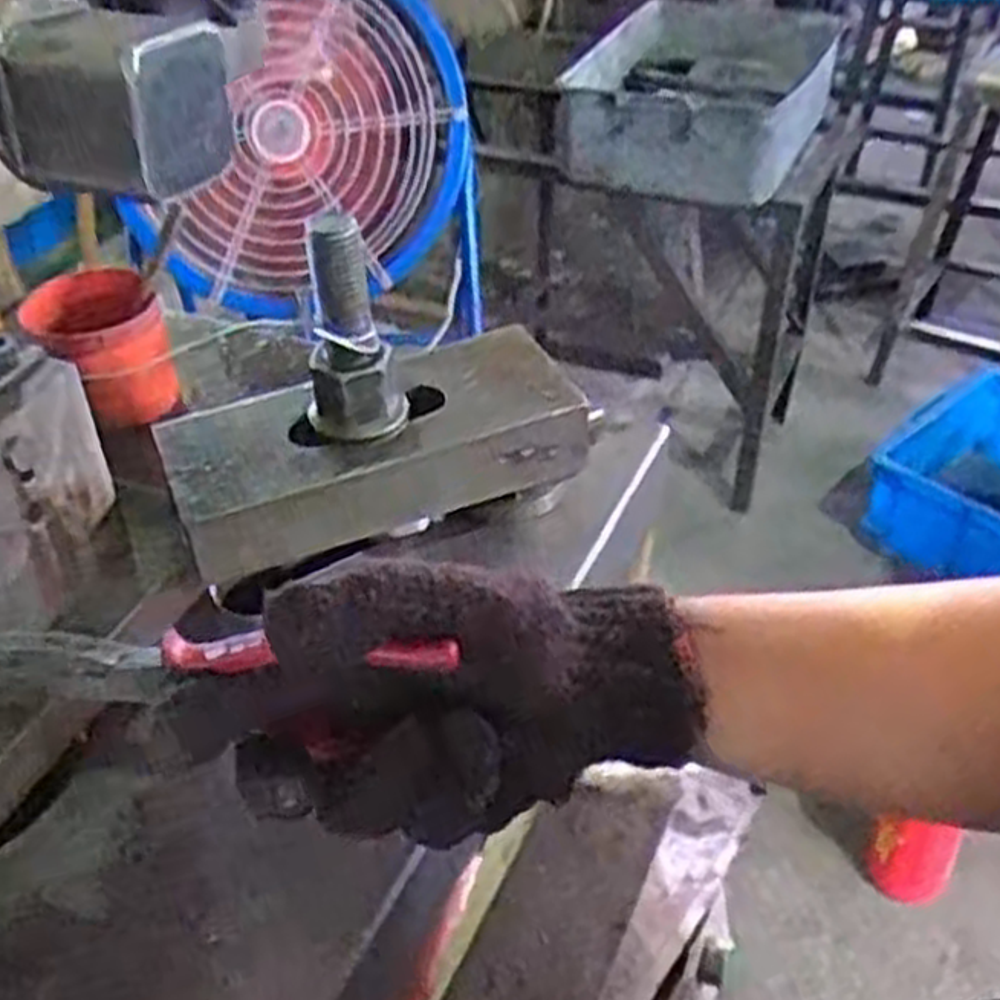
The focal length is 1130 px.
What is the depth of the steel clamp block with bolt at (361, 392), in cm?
52.0
